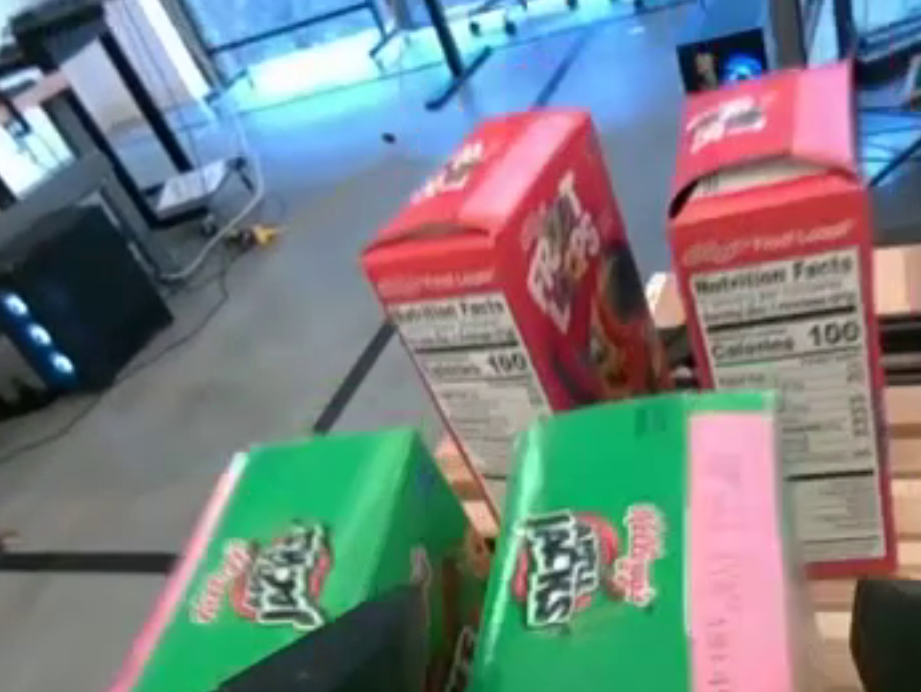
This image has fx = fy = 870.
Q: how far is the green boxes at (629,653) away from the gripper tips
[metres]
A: 0.012 metres
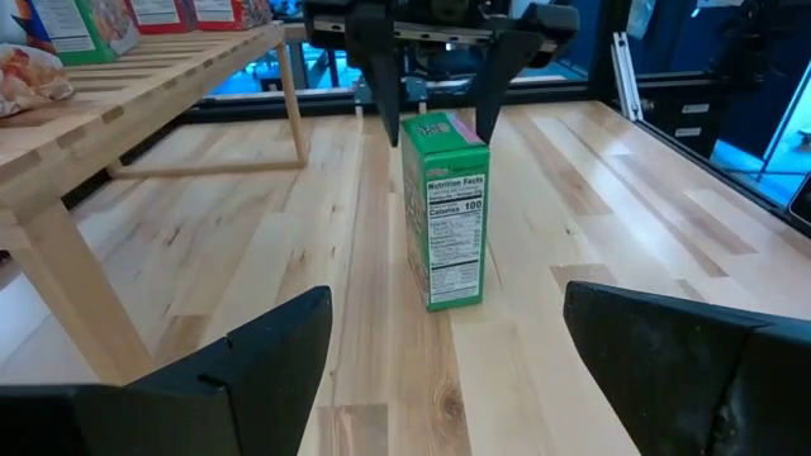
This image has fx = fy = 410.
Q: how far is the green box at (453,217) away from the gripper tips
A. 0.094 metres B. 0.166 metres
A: B. 0.166 metres
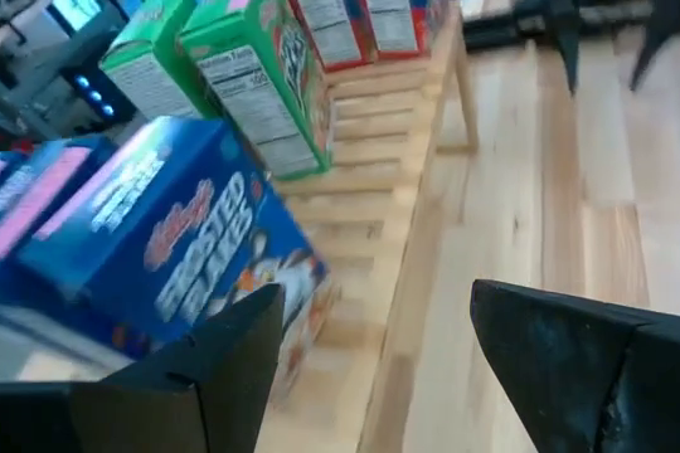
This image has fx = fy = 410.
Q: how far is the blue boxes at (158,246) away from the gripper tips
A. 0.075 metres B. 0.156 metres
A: A. 0.075 metres
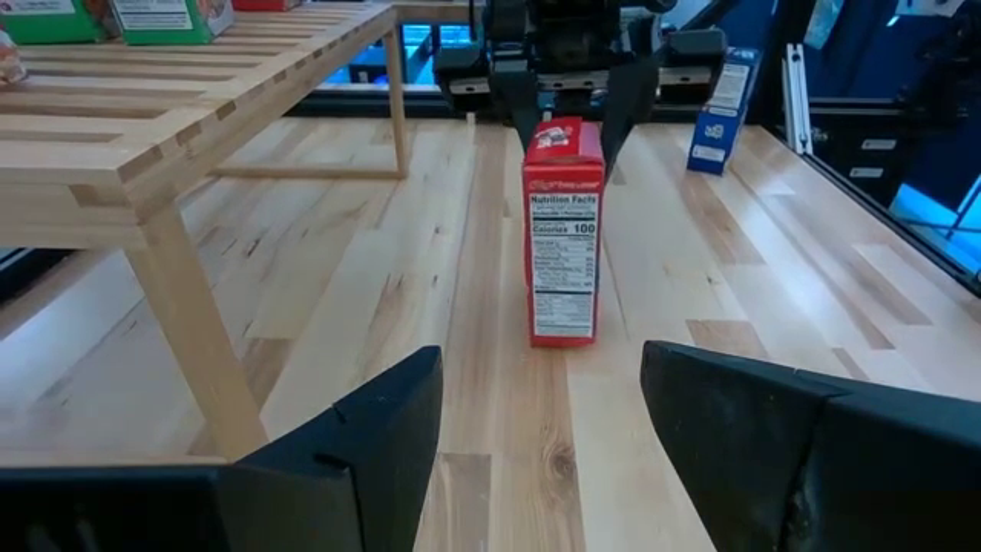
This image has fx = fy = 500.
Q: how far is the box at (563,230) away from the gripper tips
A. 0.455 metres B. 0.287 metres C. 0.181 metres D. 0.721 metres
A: C. 0.181 metres
